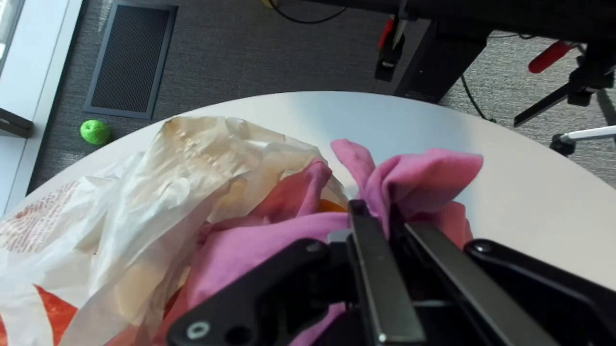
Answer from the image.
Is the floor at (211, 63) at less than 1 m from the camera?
Nope.
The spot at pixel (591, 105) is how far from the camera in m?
1.19
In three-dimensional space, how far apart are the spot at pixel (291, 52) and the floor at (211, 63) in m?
0.30
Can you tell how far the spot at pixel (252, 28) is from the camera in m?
1.34
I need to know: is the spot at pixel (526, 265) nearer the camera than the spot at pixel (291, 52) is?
Yep.
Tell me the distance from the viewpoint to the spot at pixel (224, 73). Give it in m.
1.31
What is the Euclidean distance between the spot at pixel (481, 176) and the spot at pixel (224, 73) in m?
1.11
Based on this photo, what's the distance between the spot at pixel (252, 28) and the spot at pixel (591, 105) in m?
1.22
